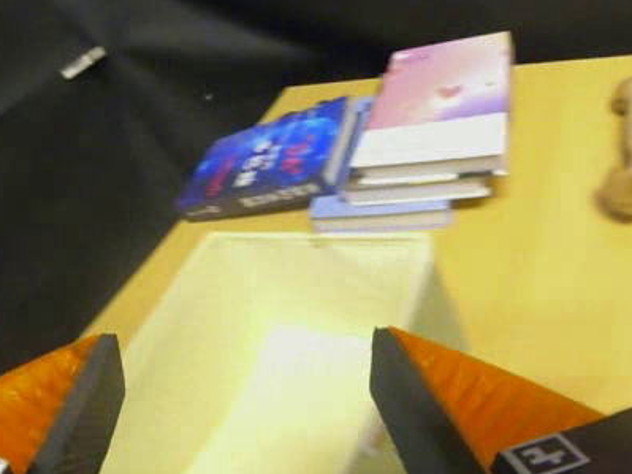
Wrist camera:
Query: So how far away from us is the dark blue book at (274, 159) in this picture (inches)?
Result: 26.0 in
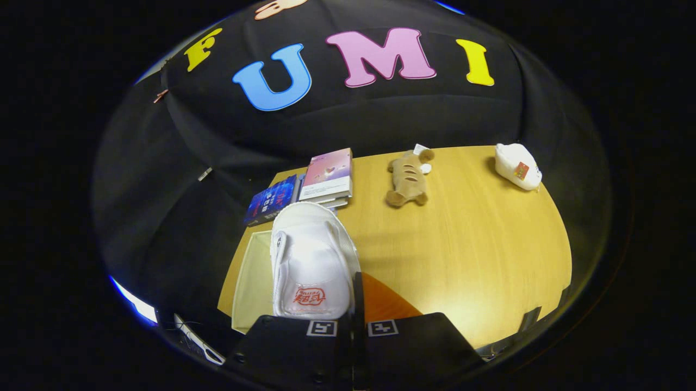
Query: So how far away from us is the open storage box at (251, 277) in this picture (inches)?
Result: 12.1 in
